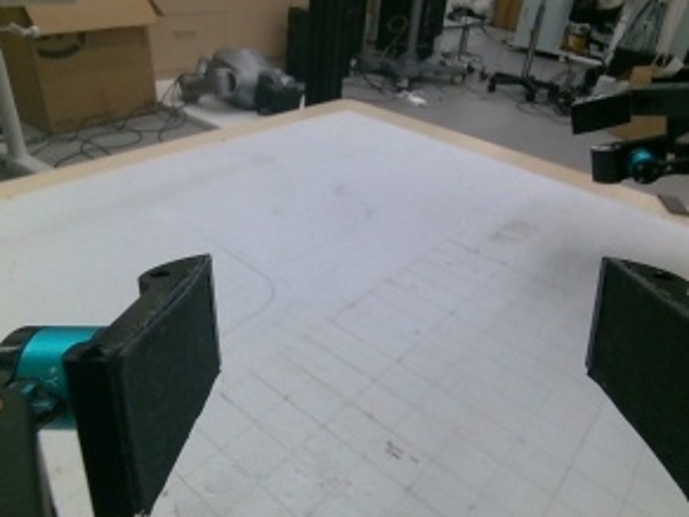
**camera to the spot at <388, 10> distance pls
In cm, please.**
358 cm

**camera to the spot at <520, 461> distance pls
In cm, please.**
23 cm

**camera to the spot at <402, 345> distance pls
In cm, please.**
29 cm

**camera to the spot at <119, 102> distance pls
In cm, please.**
236 cm

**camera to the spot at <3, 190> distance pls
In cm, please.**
40 cm

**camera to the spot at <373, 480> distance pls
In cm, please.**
21 cm

